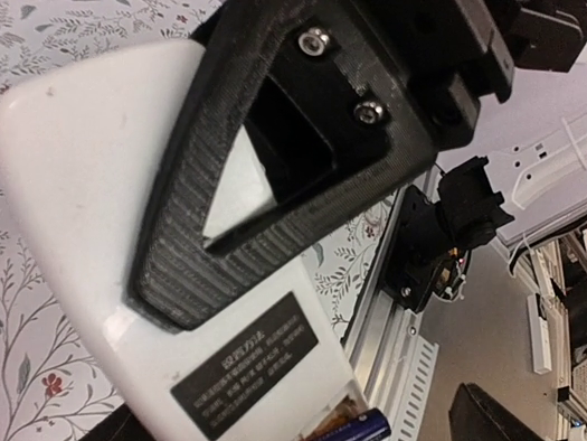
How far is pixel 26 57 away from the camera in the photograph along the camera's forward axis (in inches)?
11.92

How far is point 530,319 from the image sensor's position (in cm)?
59.6

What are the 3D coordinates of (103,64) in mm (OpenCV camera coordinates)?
(-37, -30, 63)

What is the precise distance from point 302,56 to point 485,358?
0.534 m

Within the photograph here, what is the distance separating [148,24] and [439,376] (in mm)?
566

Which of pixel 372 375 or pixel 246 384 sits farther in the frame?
pixel 372 375

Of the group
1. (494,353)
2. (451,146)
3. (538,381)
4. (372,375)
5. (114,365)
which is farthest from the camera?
(538,381)

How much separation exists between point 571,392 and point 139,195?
0.804 meters

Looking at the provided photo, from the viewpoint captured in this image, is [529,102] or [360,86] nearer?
[360,86]

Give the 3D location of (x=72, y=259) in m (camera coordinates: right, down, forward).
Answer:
(-0.039, 0.007, 0.059)

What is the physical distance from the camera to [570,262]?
0.977 meters

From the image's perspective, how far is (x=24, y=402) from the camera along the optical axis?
194 mm

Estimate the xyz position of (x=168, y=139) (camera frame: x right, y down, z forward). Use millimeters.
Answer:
(-25, -16, 72)

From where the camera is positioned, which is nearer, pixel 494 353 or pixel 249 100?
pixel 249 100

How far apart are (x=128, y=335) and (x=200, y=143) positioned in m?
0.038

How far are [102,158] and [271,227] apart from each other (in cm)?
3.6

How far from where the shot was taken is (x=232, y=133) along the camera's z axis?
0.071 metres

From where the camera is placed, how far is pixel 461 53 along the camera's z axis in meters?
0.080

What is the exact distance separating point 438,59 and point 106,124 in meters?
0.077

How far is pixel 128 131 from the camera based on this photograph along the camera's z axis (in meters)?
0.067

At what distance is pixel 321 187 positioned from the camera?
0.087 metres

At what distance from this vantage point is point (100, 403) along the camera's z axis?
0.225 meters

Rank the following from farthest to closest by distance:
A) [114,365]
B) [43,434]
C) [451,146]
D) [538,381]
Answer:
[538,381] > [43,434] > [451,146] > [114,365]
